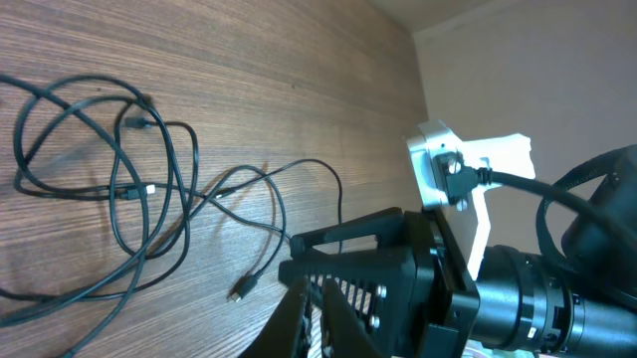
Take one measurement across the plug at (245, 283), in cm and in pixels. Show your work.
Real size ≈ 3.1 cm
Opposite edges: (231, 298), (254, 276)
Size in pixels = √((254 − 231)² + (298 − 276)²) = 32 px
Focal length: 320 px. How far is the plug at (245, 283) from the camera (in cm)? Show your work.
Depth = focal length × real size ÷ size in pixels = 320 × 3.1 ÷ 32 = 31.0 cm
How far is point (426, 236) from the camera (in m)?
0.187
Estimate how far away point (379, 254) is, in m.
0.174
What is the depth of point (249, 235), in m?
0.349
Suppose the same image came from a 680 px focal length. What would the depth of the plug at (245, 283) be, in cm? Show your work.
Depth = focal length × real size ÷ size in pixels = 680 × 3.1 ÷ 32 = 65.9 cm
